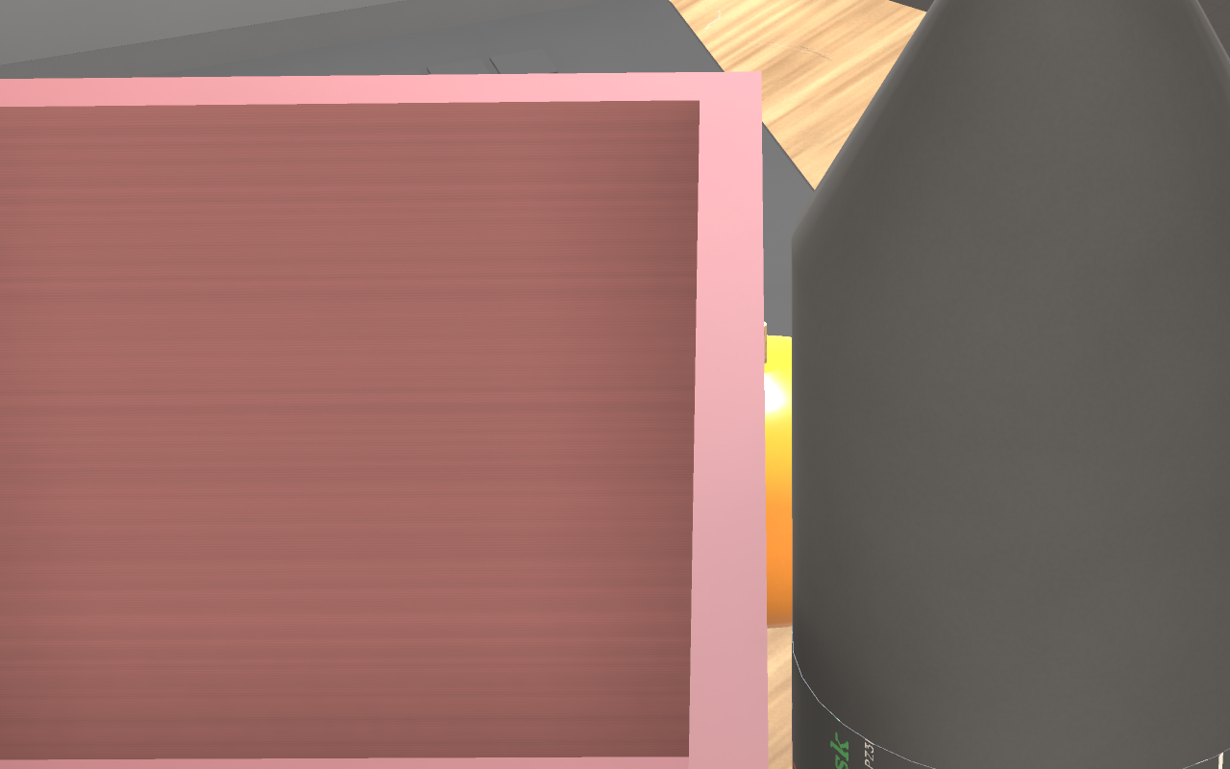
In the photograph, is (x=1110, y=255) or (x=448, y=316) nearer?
(x=1110, y=255)

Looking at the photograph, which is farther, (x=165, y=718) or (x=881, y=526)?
(x=165, y=718)

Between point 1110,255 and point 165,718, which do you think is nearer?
point 1110,255

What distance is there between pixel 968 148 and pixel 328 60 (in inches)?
23.93

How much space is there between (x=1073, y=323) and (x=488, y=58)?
23.91 inches

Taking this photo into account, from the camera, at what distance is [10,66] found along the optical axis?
124.7 centimetres

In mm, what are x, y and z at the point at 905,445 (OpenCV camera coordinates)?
(46, 10, 687)

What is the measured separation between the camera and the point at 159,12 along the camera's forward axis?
4.125ft

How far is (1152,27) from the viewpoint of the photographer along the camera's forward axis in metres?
0.671

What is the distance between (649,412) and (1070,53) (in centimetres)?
27.7

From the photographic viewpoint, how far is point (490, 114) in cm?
89.5

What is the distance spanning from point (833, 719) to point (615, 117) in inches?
7.97

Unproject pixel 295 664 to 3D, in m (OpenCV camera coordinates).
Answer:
(-0.072, 0.063, 0.967)

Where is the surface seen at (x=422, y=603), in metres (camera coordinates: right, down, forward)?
(-0.043, 0.049, 0.958)

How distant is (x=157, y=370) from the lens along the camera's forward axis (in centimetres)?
92.9

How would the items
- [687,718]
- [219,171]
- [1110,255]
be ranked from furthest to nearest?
[687,718], [219,171], [1110,255]

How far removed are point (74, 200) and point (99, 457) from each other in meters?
0.064

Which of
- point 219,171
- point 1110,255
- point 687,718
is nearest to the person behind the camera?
point 1110,255

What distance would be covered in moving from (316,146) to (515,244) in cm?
4.7

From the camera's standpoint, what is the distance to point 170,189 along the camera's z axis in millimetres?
906

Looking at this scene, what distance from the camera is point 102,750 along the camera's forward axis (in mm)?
981

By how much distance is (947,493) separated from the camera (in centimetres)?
68.7

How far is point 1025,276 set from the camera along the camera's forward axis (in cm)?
67.1
